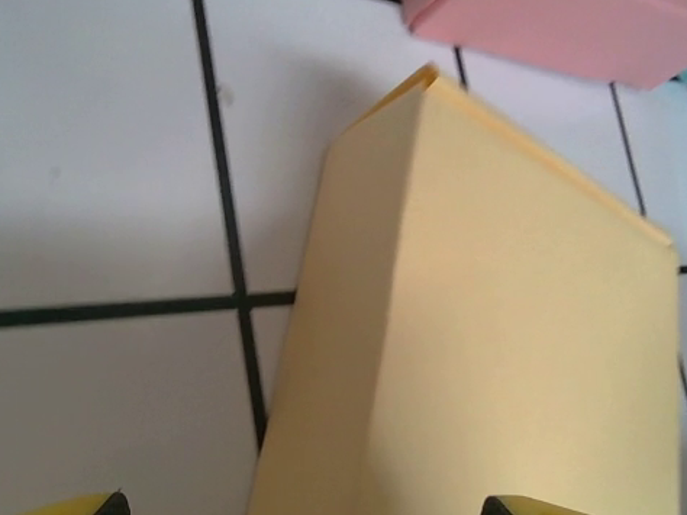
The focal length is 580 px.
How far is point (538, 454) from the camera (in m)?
0.127
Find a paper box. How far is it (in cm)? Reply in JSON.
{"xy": [481, 344], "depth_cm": 12.4}
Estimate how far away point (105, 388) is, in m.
0.122
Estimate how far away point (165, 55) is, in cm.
14.5
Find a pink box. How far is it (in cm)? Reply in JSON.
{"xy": [634, 22], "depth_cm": 20.7}
